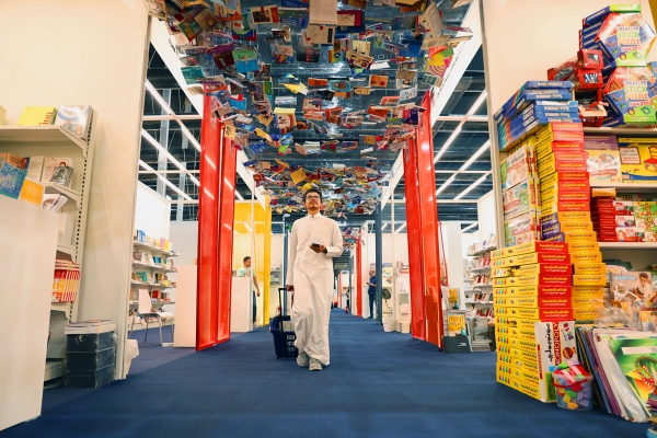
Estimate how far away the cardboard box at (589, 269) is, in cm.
271.5
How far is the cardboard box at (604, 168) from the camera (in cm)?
307.4
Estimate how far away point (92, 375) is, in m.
2.994
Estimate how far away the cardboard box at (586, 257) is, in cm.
272.7
